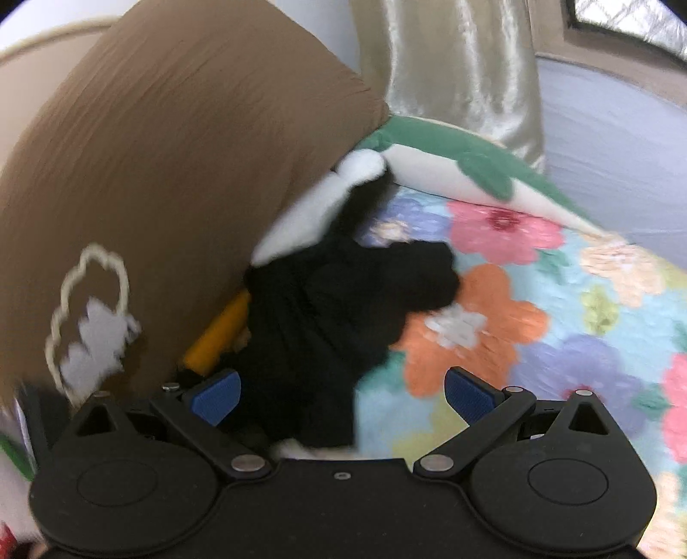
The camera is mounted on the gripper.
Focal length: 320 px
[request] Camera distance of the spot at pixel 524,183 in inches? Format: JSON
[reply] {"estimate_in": 13.5}
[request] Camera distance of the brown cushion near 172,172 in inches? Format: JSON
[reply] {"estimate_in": 10.1}
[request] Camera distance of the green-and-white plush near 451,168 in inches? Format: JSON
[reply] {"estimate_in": 14.7}
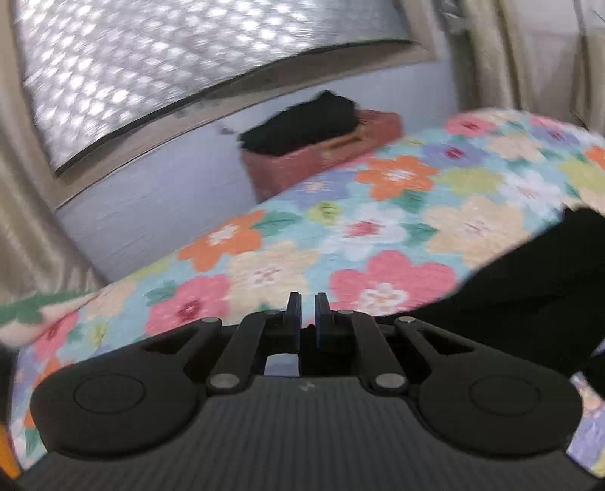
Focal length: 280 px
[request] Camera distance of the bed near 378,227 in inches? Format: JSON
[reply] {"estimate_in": 16.7}
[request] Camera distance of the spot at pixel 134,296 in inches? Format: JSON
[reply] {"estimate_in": 18.2}
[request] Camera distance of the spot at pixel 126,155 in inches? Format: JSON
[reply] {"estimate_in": 28.2}
